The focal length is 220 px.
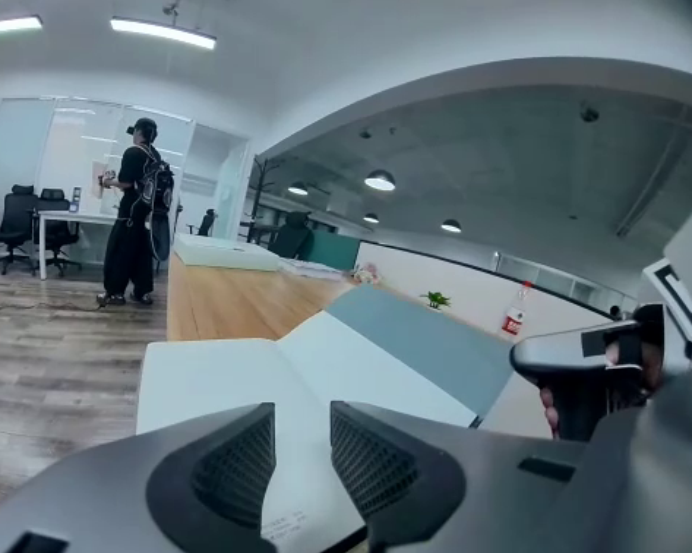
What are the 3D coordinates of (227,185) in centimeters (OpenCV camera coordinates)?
(-205.4, -170.0, 347.6)

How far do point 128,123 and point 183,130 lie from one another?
82.3 cm

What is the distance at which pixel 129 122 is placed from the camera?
1808 millimetres

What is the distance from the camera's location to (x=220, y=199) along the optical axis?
3.608 metres

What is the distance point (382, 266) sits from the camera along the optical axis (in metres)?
1.226

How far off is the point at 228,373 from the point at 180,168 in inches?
146.36

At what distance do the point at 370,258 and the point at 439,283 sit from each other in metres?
0.431

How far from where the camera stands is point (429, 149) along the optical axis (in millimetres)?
3473

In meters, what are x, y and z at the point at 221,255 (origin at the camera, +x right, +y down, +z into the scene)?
(-0.355, -0.067, 0.573)

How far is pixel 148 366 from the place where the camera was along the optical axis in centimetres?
12.8

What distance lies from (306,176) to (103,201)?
4.206 m

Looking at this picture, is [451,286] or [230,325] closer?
[230,325]

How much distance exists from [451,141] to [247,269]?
369.8 cm

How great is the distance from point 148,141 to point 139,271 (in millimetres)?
1179

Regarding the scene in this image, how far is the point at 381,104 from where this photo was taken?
1642mm

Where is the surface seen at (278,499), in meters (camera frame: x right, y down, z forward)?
(-0.028, 0.110, 0.075)

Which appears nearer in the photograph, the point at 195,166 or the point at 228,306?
the point at 228,306

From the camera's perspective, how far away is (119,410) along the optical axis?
21.47 inches

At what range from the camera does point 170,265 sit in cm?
44.7

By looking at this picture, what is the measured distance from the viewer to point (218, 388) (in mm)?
137

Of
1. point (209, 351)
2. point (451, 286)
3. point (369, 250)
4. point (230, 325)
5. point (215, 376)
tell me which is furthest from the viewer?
point (369, 250)

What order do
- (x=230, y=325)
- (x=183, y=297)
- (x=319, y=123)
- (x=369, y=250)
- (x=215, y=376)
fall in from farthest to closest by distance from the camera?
1. (x=319, y=123)
2. (x=369, y=250)
3. (x=183, y=297)
4. (x=230, y=325)
5. (x=215, y=376)

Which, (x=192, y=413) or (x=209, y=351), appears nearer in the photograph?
(x=192, y=413)
